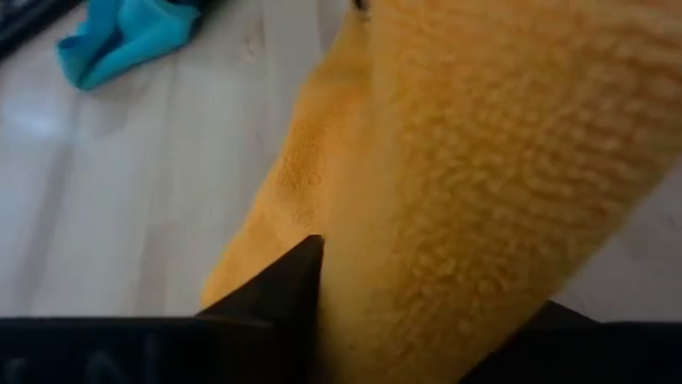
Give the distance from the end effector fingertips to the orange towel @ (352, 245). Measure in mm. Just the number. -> 37
